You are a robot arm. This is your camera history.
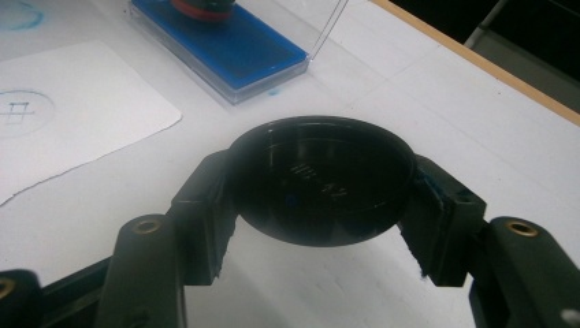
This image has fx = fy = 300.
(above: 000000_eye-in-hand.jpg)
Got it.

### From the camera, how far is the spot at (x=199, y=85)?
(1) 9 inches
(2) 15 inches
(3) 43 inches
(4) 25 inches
(1)

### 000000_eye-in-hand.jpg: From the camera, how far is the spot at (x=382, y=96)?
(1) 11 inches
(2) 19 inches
(1)

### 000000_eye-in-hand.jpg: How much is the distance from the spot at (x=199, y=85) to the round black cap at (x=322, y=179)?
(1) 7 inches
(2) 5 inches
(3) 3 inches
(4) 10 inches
(1)

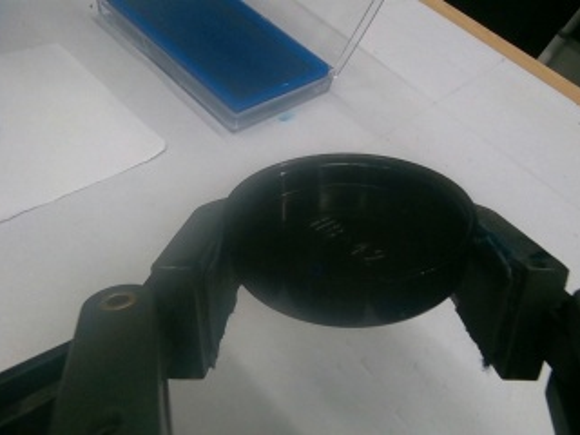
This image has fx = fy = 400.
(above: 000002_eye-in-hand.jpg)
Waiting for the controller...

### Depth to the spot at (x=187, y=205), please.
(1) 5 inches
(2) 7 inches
(2)

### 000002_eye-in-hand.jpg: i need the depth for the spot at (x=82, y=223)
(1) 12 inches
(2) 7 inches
(2)

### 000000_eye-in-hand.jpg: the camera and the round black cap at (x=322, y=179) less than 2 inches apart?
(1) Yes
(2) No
(2)

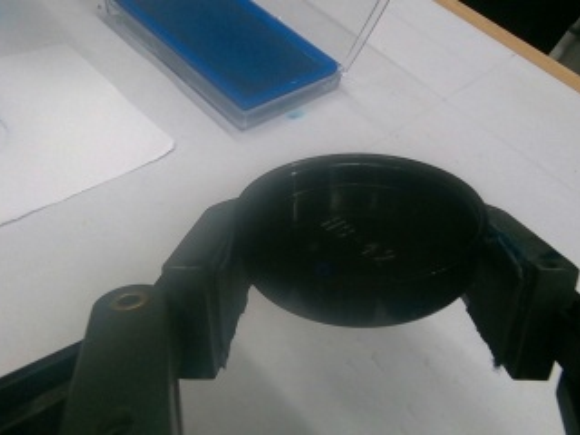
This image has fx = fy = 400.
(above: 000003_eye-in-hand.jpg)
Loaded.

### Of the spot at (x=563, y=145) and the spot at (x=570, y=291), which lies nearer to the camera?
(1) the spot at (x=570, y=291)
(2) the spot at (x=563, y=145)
(1)

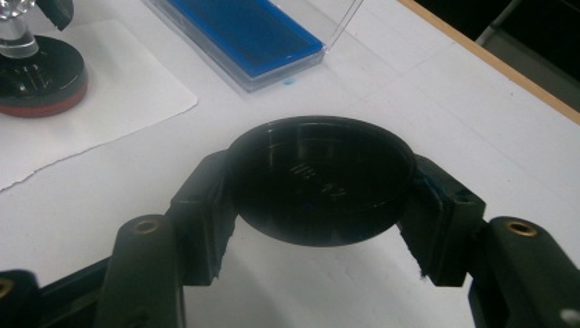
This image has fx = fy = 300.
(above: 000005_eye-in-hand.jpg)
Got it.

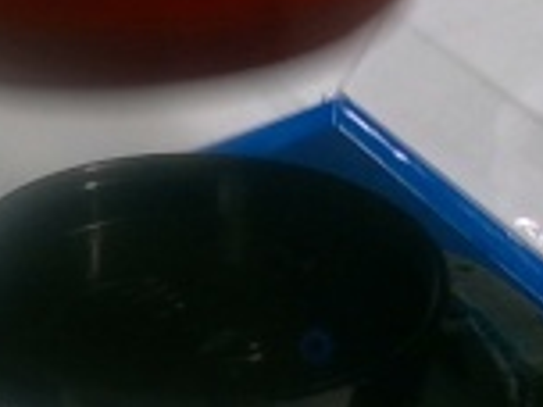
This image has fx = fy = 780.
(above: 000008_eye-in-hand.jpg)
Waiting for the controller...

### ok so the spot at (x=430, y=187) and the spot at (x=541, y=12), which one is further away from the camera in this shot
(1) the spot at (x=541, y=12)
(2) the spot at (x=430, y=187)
(1)

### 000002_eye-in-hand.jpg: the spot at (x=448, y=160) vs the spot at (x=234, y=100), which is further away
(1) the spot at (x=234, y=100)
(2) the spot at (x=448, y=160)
(2)

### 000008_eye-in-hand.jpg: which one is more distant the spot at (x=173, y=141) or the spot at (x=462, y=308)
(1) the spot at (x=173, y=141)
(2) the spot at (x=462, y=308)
(1)

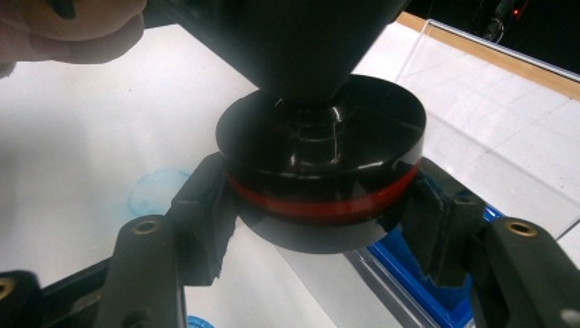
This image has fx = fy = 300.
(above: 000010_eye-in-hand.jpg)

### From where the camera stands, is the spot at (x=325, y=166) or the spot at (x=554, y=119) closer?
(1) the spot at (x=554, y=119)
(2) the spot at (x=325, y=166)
(2)

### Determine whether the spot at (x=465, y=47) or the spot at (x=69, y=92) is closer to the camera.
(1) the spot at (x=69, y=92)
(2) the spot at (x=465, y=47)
(1)

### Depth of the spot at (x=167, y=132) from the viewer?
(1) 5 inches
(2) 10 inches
(2)

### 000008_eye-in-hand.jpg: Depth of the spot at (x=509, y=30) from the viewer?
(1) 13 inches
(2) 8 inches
(1)

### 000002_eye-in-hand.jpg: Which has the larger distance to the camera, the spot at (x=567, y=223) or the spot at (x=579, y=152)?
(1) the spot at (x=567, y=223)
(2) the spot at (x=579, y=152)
(2)

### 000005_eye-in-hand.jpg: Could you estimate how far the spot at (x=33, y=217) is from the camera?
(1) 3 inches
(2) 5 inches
(2)

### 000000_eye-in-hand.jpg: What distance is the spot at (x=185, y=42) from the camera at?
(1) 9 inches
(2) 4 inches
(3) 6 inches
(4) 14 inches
(1)

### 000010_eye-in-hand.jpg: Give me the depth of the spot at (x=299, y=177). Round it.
3 inches

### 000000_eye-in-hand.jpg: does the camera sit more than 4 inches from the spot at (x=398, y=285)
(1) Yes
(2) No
(1)

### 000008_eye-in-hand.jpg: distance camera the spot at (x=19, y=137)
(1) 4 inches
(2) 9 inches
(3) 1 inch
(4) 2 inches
(2)

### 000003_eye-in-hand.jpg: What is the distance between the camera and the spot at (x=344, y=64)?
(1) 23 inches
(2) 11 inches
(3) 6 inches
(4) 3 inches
(2)

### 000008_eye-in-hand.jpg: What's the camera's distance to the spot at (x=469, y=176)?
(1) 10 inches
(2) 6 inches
(1)

